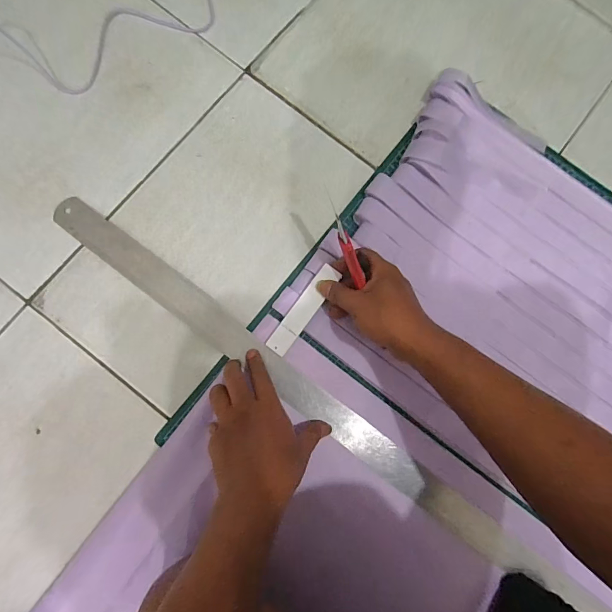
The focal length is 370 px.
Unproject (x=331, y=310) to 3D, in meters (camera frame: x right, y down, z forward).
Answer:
(0.030, 0.005, 0.427)

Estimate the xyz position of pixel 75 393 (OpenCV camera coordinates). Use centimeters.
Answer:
(-25.9, 9.8, 41.1)

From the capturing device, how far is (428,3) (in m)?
0.506

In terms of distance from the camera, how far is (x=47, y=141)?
1.497 feet

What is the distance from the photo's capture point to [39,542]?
389 millimetres

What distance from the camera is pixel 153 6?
48.3 centimetres

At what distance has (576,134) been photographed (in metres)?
0.496

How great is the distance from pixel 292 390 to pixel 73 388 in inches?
9.70

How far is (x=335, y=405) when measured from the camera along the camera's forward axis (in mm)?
420

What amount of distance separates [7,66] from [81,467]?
0.501m

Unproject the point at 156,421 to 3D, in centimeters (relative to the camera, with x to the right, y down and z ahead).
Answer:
(-16.8, 13.0, 41.3)

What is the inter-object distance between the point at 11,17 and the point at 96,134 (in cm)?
19.8

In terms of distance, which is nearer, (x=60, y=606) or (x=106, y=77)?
(x=60, y=606)

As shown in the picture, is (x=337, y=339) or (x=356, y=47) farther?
(x=356, y=47)

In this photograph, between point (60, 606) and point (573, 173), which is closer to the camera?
point (60, 606)

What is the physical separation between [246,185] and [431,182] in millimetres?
230

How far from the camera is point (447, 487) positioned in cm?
41.2

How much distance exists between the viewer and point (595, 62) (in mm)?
509

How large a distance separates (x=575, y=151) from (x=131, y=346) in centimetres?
62.3

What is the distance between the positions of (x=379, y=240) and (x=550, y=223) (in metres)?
0.221

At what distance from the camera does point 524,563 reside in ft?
1.325
